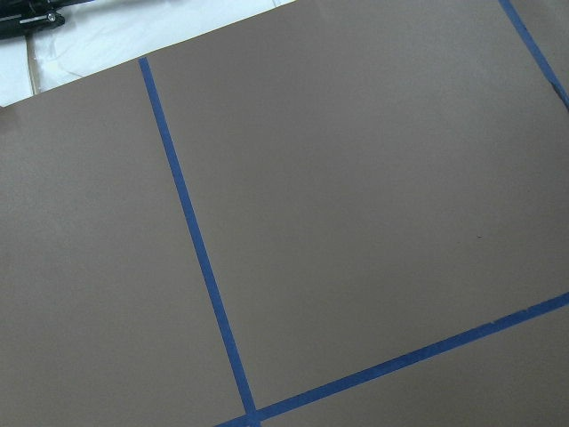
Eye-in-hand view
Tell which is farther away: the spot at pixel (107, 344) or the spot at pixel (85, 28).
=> The spot at pixel (85, 28)
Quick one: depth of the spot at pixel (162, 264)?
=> Approximately 415 mm
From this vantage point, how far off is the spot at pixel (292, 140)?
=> Approximately 436 mm
